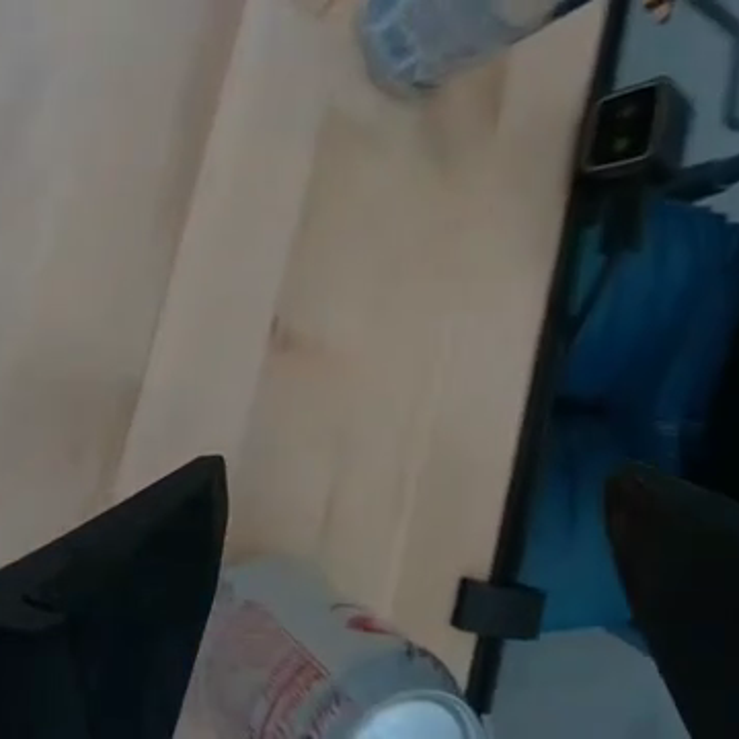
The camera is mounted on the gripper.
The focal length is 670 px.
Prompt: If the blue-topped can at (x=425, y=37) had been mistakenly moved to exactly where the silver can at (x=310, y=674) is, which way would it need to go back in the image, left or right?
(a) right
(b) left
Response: (a)

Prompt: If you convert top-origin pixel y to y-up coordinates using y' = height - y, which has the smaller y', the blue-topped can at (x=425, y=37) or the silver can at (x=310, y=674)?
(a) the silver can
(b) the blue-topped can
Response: (a)

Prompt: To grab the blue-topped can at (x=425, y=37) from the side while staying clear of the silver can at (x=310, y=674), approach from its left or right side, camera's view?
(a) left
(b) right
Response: (b)

